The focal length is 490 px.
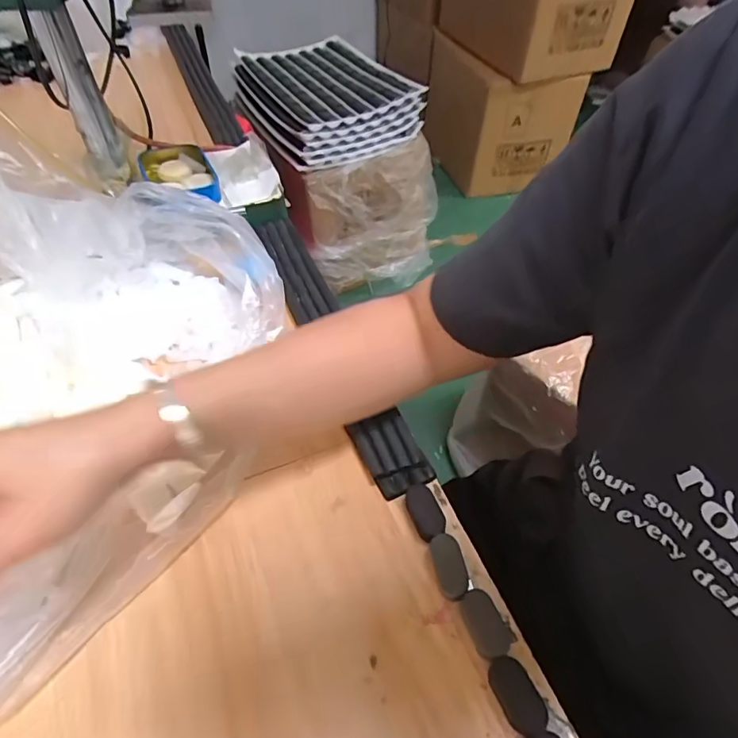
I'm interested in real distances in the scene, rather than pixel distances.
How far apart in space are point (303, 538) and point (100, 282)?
0.30 metres

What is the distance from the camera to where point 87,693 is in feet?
0.91

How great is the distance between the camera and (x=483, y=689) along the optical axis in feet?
0.93

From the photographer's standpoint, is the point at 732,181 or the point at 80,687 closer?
the point at 732,181

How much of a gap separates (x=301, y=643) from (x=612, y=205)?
0.29 m

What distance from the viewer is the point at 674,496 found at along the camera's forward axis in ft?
0.78

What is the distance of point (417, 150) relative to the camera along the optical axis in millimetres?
1322

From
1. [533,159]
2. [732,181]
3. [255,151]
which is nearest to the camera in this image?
[732,181]

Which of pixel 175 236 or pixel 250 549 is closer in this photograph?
pixel 250 549

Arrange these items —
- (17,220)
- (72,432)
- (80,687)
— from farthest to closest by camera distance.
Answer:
(17,220), (80,687), (72,432)

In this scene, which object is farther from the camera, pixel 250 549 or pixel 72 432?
pixel 250 549

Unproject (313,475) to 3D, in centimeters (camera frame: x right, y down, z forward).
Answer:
(-4.1, 7.9, 36.3)

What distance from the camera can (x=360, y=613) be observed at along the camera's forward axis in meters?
0.31

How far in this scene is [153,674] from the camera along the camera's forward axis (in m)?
0.28

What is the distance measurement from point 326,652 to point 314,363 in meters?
0.17

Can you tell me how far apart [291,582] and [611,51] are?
2418mm

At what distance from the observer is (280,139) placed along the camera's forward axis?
1107 mm

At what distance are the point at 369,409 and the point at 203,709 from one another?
19.7cm

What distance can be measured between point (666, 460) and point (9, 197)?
51.1cm

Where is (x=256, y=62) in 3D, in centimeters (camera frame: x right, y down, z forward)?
(-31.1, -84.8, 135.8)

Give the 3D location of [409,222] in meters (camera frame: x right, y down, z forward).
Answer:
(0.120, -0.431, 1.446)

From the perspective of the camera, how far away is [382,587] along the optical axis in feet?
1.03

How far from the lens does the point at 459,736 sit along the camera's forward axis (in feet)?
0.89
